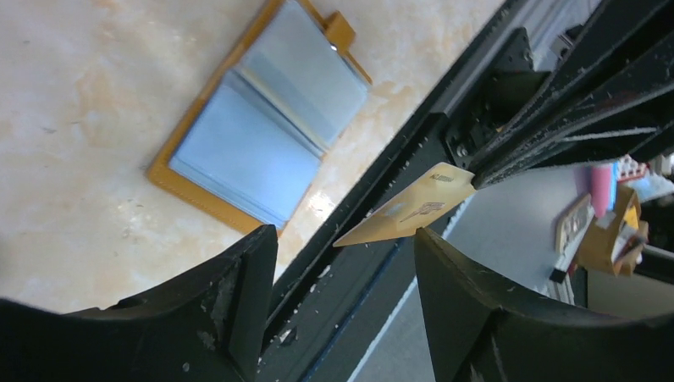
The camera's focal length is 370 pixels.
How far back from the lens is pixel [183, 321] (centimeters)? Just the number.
6.6

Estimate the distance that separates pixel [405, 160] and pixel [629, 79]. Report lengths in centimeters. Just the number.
24.2

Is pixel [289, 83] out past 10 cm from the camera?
yep

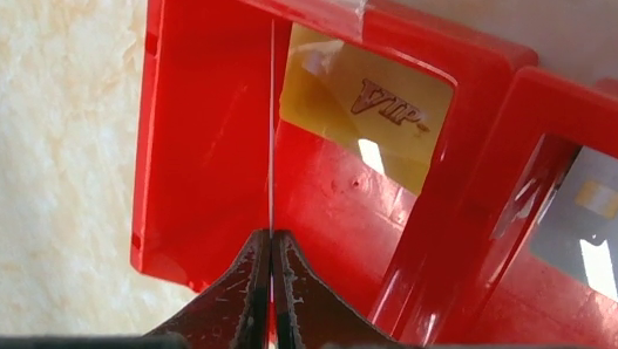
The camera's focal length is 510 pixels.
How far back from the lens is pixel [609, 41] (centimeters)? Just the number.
16.2

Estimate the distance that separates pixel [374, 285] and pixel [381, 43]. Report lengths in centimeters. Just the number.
14.5

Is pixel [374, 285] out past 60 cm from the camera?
nope

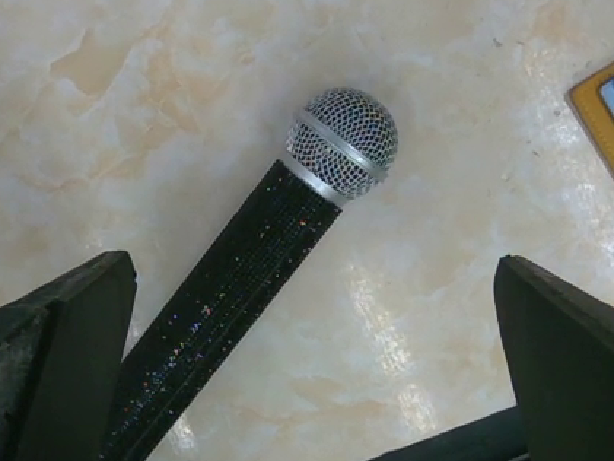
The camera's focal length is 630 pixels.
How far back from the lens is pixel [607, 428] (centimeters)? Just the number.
9.3

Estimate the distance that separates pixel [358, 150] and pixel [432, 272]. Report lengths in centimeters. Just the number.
9.0

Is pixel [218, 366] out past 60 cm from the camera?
nope

